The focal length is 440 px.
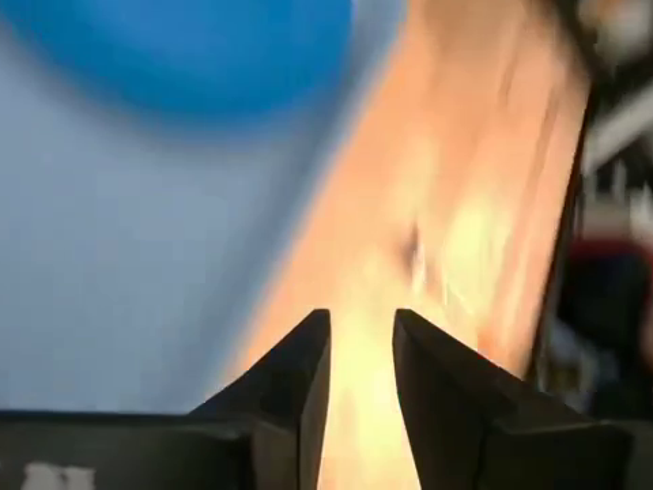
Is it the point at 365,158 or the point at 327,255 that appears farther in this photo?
the point at 365,158

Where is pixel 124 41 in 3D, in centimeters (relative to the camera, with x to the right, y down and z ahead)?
(-11.2, -11.3, 24.2)

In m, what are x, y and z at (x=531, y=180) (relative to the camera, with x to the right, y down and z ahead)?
(0.251, -0.079, 0.544)

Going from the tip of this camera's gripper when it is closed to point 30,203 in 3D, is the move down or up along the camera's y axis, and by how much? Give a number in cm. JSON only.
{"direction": "up", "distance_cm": 4.1}

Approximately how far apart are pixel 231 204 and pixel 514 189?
1.203 feet

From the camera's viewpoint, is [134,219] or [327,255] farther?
[327,255]

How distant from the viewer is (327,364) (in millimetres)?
83

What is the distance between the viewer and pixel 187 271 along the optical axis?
25.9 cm

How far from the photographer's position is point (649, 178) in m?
0.770

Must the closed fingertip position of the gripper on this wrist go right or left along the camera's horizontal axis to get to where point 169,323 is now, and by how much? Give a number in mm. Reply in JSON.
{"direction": "left", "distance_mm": 98}

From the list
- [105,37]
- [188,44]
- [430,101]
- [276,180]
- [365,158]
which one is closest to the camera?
[105,37]

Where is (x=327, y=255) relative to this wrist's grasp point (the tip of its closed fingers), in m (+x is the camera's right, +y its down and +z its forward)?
(-0.008, -0.013, 0.221)

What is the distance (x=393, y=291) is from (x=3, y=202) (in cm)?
27.6

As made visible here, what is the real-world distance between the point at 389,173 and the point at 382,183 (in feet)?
0.044

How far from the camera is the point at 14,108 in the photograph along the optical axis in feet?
0.691

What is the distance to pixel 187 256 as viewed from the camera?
0.260m

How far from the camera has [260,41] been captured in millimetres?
302

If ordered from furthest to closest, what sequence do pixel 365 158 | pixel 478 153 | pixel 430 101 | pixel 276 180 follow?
pixel 478 153
pixel 430 101
pixel 365 158
pixel 276 180

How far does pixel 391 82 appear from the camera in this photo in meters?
0.391

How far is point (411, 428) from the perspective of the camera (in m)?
0.086

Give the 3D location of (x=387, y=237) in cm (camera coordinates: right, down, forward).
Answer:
(5.1, -0.6, 37.4)

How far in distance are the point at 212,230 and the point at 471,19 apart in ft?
1.264

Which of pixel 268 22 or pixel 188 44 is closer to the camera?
pixel 188 44

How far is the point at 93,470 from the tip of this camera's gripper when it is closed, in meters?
0.078

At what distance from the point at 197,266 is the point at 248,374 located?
205mm

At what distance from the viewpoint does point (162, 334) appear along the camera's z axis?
24.7cm
